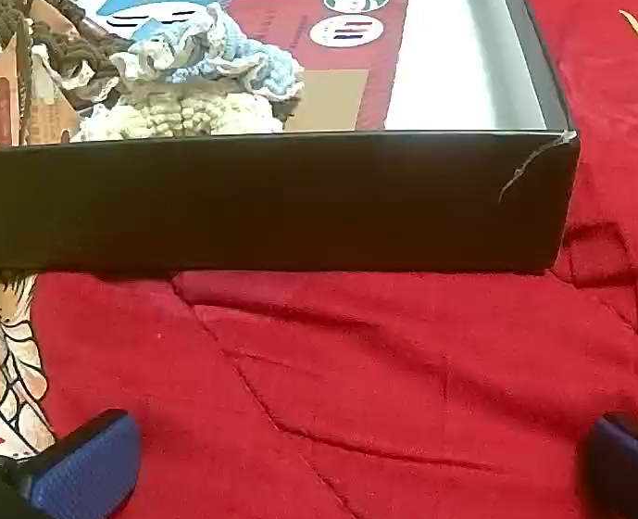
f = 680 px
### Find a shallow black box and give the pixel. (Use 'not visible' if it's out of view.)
(151,216)

